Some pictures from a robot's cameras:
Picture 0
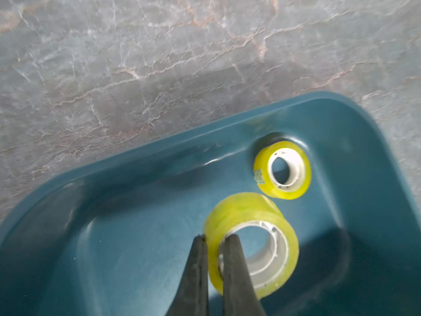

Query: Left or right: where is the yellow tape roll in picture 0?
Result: right
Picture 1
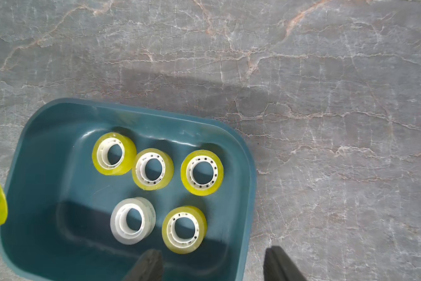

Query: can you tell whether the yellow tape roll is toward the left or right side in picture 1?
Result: left
